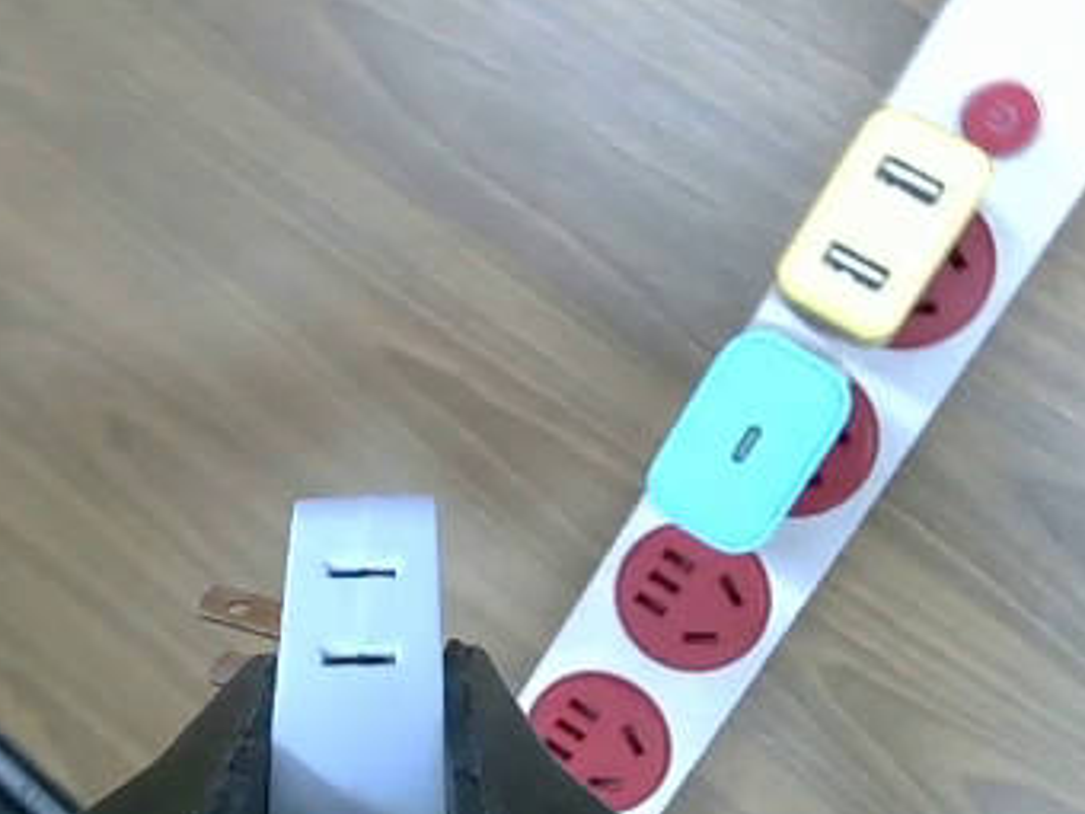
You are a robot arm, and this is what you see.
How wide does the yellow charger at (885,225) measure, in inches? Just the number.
1.1
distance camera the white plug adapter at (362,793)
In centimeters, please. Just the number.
11.8
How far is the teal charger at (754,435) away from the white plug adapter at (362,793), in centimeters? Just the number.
15.2
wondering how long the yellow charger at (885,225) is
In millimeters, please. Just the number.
43
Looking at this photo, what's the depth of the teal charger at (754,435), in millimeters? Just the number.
246
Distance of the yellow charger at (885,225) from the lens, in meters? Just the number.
0.234
